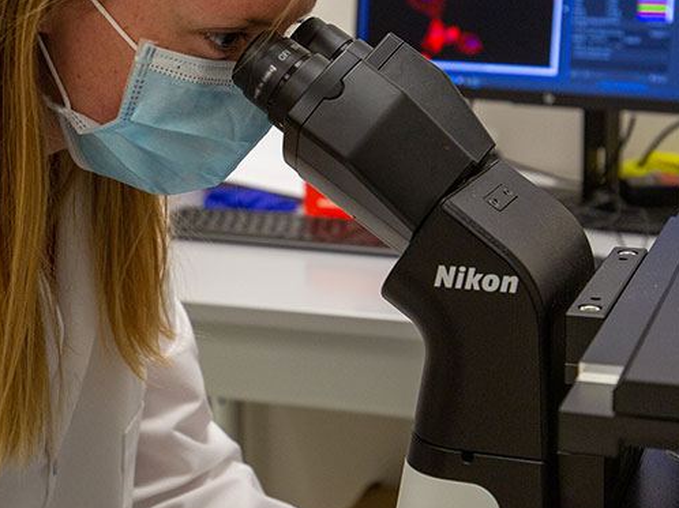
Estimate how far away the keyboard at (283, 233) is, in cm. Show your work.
Edges: (171, 224), (381, 240)
True size ≈ 27.2 cm
Apparent size = sqrt((381 - 171)^2 + (240 - 224)^2) = 211 px
Focal length ≈ 1210 px
Depth = focal length * true size / apparent size = 1210 * 27.2 / 211 = 156.0 cm
